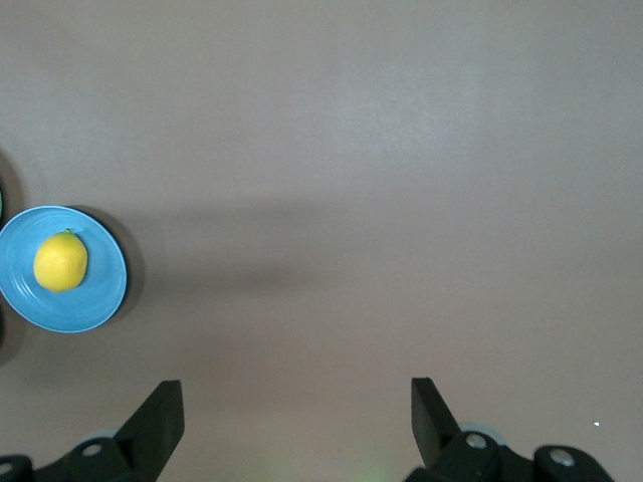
Q1. The lemon located at (59, 262) — depth?
A1. approximately 53.5 centimeters

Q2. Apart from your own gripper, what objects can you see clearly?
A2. A yellow lemon and a blue plate.

Q3. Not the pixel distance, the real one: how far is pixel (439, 69) from pixel (602, 319)?
A3. approximately 46.0 centimeters

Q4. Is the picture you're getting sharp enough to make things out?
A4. Yes, the image is clear enough to make things out, though a little soft.

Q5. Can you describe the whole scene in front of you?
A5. I'm looking at a mostly bare, greyish surface with soft shadows and a faint sheen. On the left, a yellow lemon sits on a round blue plate, with the edges of something else just cut off at the side of the view. The dark fingers of my gripper show along the bottom.

Q6. Tell me how far into the scene the point located at (102, 294) sits, measured from the camera.
A6. approximately 59.5 centimeters

